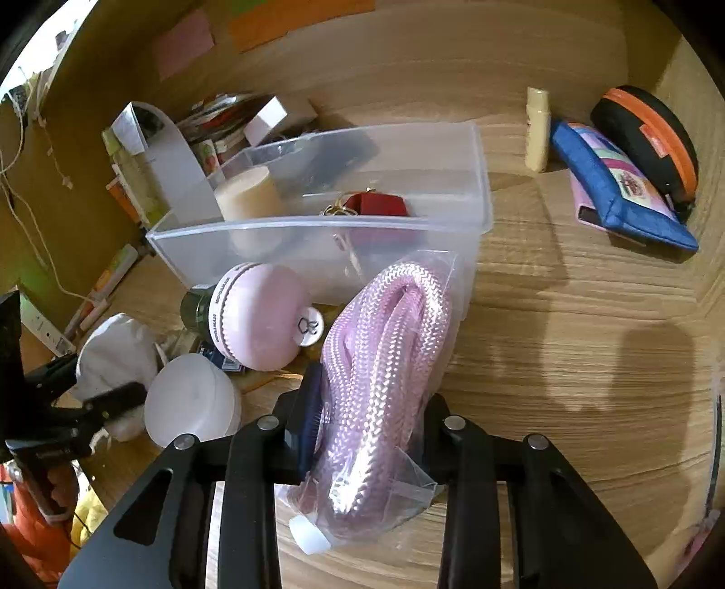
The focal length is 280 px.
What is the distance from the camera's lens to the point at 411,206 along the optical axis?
0.820 ft

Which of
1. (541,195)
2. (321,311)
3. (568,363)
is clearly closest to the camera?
(568,363)

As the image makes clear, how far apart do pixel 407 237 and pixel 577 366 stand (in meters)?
0.12

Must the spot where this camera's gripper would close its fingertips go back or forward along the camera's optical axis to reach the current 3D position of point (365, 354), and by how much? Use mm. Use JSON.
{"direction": "back", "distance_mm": 36}

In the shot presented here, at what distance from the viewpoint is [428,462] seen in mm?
64

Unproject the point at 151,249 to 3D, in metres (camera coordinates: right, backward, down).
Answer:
(-0.324, -0.348, -0.081)

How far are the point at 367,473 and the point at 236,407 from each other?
10.4 cm

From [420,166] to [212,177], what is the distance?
210 millimetres

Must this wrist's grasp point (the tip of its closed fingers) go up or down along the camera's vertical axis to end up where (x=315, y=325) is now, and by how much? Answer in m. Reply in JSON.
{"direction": "up", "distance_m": 0.024}

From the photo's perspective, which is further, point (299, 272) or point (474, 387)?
point (299, 272)

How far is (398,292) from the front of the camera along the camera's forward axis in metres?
0.10

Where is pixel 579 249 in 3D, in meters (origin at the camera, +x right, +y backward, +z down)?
(0.180, -0.173, -0.042)

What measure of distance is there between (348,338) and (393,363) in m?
0.02

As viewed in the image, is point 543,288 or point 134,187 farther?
point 134,187

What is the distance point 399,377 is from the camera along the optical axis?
0.08m

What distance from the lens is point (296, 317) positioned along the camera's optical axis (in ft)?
0.48

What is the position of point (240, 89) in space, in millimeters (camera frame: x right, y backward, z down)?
(-178, -307, -320)

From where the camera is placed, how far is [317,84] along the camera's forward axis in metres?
0.29

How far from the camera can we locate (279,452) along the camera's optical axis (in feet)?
0.23

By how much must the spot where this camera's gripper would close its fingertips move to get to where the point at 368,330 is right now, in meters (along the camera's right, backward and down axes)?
(0.003, 0.032, -0.026)

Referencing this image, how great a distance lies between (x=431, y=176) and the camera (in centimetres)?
24.8

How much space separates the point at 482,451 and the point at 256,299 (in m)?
0.11

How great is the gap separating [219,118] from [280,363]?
302 mm

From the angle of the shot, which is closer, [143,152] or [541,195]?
[541,195]

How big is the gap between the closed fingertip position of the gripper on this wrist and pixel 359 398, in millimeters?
48

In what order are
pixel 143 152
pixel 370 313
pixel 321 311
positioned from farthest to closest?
pixel 143 152 → pixel 321 311 → pixel 370 313

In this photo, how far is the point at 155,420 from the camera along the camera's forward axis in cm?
12.1
